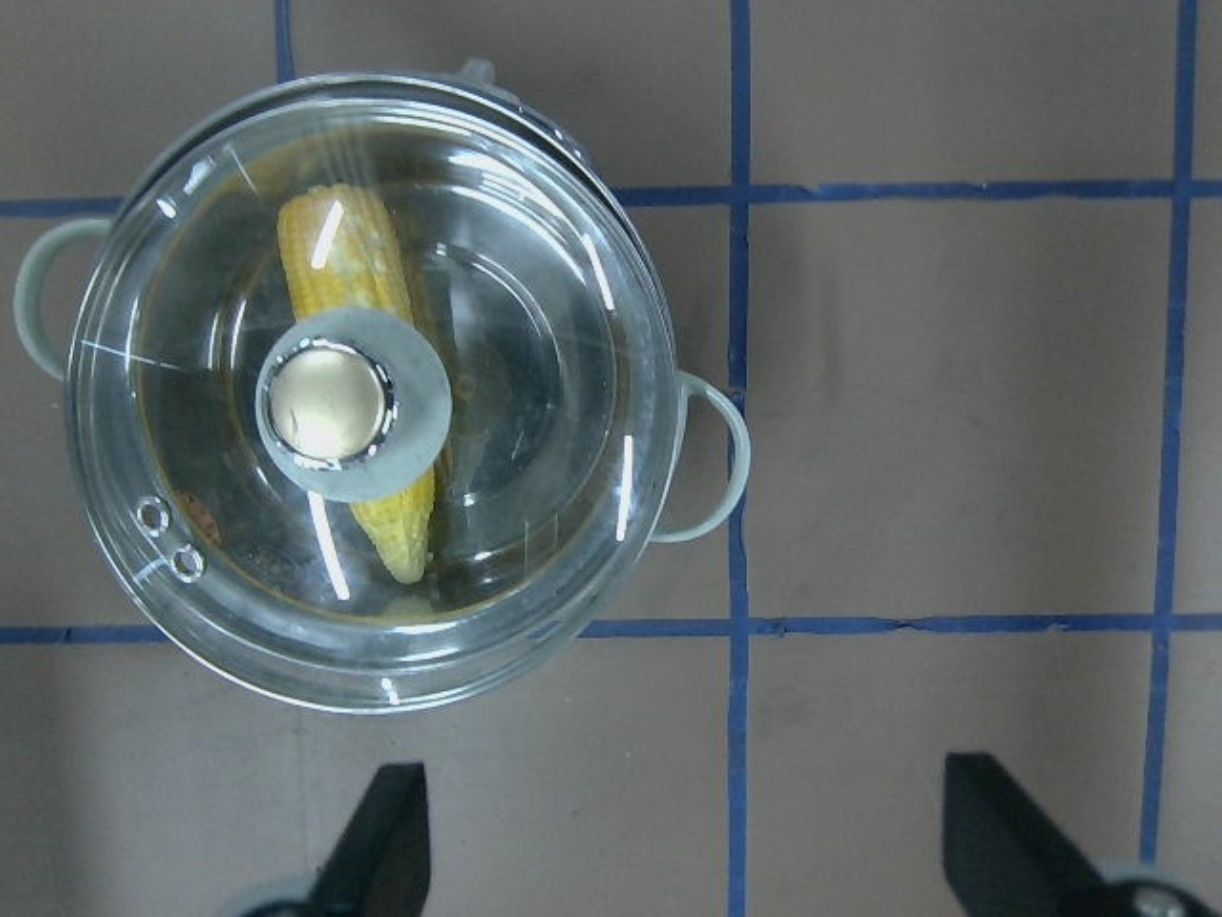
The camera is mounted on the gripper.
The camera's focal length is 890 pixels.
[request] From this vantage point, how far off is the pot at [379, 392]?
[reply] Approx. 28.7 cm
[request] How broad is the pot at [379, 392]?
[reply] Approx. 24.4 cm
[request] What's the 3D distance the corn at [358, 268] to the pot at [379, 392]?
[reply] Approx. 12.4 cm
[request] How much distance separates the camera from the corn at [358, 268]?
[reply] Approx. 38.9 cm
